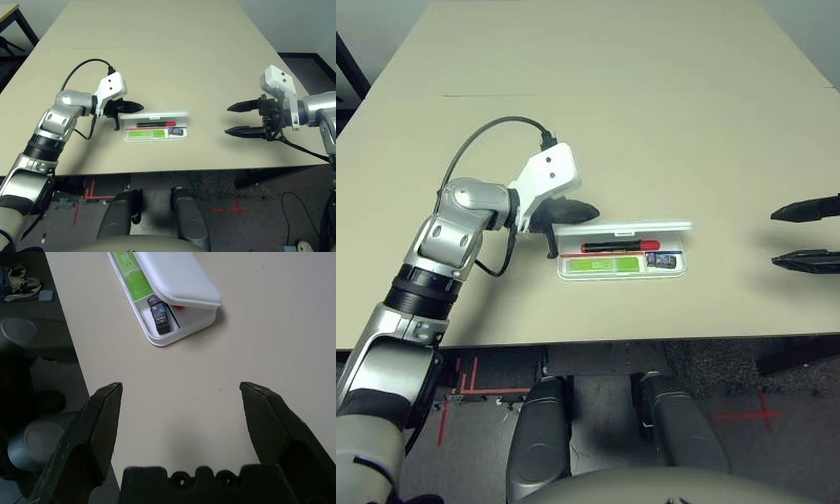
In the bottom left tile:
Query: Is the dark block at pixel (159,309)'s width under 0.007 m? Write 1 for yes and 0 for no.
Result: 0
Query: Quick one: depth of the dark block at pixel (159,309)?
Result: 24.2 cm.
